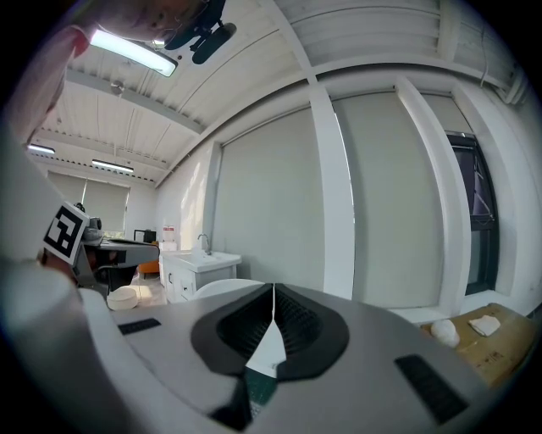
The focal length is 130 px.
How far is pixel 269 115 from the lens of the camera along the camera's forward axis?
4.605 feet

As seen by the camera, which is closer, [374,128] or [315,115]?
[374,128]

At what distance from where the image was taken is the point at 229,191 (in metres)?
1.690

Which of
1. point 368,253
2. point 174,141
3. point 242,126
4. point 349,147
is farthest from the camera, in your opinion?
point 174,141

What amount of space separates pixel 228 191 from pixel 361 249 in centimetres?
167.3

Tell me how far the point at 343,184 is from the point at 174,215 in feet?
9.980

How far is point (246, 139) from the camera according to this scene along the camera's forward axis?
164.1 centimetres

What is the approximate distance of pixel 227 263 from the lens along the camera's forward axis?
1.118m

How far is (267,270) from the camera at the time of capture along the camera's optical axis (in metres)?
1.267

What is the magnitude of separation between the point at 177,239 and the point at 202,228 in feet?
3.479

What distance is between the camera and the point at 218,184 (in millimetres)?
1844

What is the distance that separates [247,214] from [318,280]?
1.008 metres

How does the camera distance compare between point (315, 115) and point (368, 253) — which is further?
point (315, 115)

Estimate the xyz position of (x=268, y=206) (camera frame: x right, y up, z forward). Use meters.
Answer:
(-0.051, 0.151, 1.339)

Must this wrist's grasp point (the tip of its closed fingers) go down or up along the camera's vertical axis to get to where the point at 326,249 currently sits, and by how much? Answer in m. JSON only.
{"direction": "down", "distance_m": 0.159}

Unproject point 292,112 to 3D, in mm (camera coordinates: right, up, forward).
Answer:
(239, 1322, 1280)

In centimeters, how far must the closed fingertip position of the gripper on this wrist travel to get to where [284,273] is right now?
115.7

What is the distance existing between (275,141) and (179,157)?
2.379 m

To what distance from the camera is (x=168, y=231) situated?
2.027m

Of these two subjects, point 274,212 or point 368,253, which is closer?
point 368,253

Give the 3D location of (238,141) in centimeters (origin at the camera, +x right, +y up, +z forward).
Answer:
(-52.4, 119.7, 173.4)

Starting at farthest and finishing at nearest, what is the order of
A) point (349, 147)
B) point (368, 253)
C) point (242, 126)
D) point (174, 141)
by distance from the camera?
point (174, 141), point (242, 126), point (349, 147), point (368, 253)

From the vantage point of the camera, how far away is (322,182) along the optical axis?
106.8 cm

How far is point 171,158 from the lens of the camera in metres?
2.561

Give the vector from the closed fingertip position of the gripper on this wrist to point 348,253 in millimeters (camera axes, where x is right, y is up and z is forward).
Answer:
(531, -170, 696)

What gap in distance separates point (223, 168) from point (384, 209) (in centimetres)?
204.9

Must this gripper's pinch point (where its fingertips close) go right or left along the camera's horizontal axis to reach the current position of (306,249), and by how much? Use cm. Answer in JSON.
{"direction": "right", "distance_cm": 29.8}
